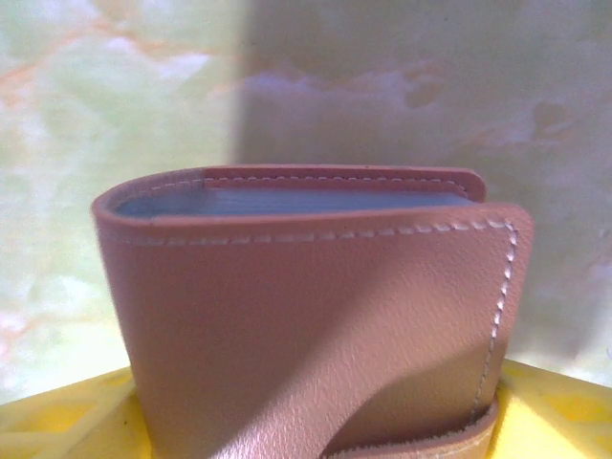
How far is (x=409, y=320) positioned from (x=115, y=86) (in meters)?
0.079

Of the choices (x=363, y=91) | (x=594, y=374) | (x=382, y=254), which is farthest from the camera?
(x=594, y=374)

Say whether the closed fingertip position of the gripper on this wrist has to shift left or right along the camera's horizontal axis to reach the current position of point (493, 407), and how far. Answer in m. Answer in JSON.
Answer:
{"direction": "right", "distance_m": 0.035}

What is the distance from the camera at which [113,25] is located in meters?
0.078

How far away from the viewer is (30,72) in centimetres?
8.1

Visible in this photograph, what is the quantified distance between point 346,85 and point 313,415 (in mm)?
66

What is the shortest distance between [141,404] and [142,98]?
0.064 meters

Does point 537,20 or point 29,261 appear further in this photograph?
point 29,261

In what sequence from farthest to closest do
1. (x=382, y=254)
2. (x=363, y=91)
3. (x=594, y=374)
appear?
(x=594, y=374) > (x=363, y=91) > (x=382, y=254)

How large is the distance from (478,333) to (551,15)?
0.066m

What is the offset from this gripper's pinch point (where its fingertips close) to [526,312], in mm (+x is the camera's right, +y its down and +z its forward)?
(56, -15, 5)

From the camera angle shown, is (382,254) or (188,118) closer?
(382,254)

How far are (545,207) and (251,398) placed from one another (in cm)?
7.9

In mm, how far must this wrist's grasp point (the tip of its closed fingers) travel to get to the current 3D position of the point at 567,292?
68

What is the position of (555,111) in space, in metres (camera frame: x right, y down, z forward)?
(0.054, -0.026, 0.081)

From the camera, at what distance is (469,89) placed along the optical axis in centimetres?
8.0

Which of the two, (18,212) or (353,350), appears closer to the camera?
(353,350)

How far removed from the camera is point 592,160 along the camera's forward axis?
0.277ft

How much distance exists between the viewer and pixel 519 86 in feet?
0.262

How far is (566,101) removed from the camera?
0.081 meters

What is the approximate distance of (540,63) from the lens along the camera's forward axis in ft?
0.257

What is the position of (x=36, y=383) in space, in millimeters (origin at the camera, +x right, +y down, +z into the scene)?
(-81, 46, 109)

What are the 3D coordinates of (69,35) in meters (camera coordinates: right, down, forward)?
(-0.051, -0.042, 0.079)

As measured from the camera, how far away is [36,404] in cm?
7.0

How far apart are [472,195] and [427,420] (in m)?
0.045

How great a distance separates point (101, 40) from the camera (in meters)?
0.079
